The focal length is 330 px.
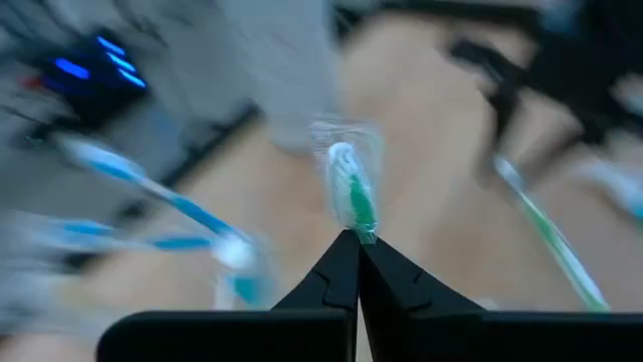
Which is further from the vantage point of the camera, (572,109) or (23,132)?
(23,132)

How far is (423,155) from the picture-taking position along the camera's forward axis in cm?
40.4

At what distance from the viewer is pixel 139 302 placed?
333mm

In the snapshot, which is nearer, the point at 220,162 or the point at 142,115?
the point at 220,162

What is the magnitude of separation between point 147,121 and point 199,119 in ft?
1.26

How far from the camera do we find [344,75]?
1.807ft

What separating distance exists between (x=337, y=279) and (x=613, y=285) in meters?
0.32

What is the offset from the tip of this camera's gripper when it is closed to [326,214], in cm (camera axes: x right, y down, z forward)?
(-0.8, 1.5, 25.9)

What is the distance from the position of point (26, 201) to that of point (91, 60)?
34.82 inches

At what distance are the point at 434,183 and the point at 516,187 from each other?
8.5 cm

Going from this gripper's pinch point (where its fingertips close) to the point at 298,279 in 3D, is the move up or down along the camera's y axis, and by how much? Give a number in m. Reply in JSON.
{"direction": "down", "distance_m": 0.075}

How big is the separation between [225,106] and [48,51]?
1023 millimetres

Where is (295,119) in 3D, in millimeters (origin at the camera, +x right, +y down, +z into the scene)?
(-33, -77, 386)

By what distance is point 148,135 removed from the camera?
200.3 centimetres

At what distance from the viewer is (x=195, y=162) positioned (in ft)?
1.43

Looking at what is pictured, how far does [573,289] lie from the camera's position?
275 millimetres

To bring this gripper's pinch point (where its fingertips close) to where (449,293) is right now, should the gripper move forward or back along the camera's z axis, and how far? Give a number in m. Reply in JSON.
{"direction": "back", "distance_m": 0.045}

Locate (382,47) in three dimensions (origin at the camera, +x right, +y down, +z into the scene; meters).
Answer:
(0.107, -0.250, 0.595)

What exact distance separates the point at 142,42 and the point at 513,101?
3222 millimetres

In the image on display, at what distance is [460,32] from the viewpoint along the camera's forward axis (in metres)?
0.58

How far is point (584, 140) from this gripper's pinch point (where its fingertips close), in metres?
0.20

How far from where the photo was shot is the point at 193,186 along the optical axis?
1.419 feet

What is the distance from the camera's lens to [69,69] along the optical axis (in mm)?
1872

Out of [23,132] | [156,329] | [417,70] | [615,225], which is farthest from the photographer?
[23,132]

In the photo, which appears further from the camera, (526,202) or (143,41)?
(143,41)

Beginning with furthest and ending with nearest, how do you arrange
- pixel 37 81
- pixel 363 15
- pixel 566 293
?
pixel 37 81, pixel 363 15, pixel 566 293

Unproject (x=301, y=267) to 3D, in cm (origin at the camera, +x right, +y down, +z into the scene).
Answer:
(-2.2, 8.5, 33.0)
